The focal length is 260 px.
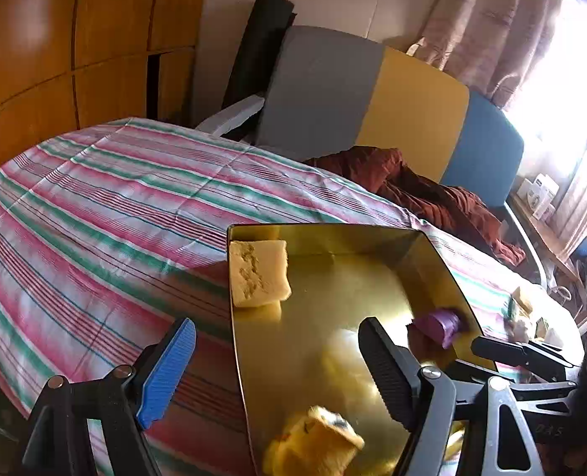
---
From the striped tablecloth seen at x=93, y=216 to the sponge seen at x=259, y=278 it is 0.263 meters.
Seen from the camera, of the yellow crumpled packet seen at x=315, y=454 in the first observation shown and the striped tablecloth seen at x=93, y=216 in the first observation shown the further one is the striped tablecloth.
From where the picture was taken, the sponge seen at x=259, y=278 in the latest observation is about 0.245 meters away.
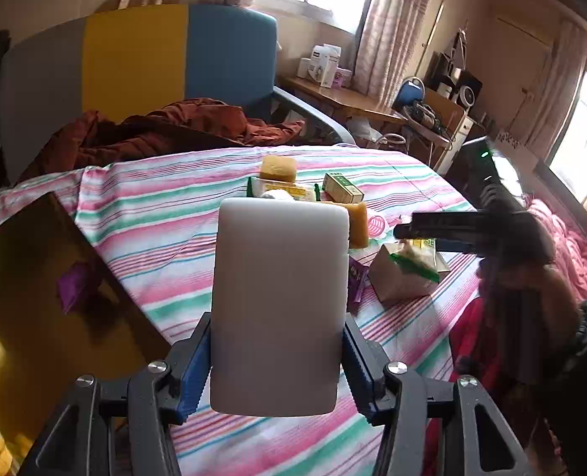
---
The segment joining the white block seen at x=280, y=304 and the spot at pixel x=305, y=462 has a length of 0.156 meters.
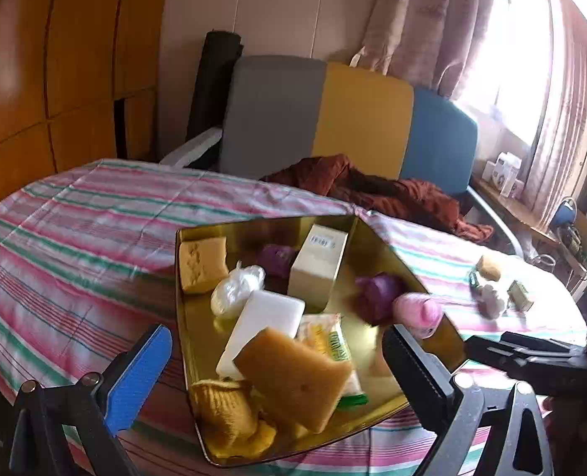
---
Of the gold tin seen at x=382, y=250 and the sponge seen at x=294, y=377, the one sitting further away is the gold tin.
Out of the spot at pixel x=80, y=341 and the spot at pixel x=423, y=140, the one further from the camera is the spot at pixel x=423, y=140.
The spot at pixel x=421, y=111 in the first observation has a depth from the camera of 0.782 meters.
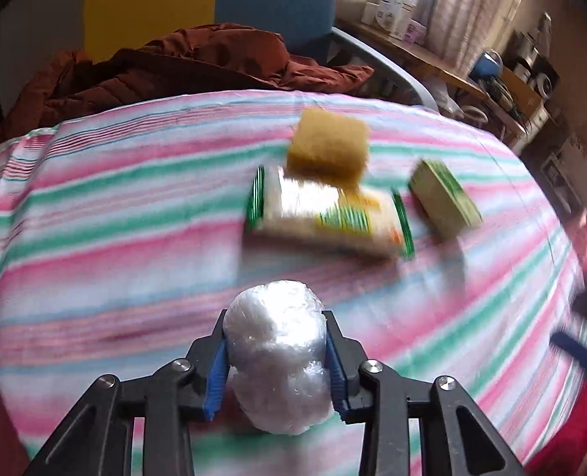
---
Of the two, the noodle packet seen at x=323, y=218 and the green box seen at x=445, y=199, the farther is the green box.
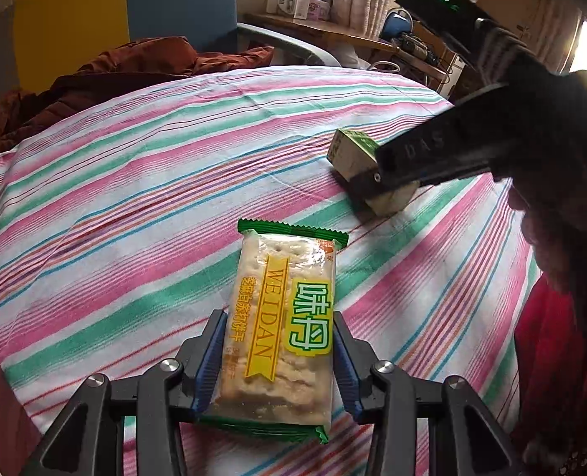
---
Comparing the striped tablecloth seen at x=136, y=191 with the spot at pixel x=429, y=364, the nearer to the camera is the spot at pixel x=429, y=364.
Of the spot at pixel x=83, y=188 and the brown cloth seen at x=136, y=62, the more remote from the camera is the brown cloth seen at x=136, y=62.
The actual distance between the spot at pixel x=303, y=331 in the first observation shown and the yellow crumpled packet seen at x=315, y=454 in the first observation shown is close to 0.137 meters.
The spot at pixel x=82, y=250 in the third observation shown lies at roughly 0.301 meters from the camera.
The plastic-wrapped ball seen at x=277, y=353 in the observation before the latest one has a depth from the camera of 0.078 meters.
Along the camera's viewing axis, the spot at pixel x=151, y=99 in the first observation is 0.856 meters out.
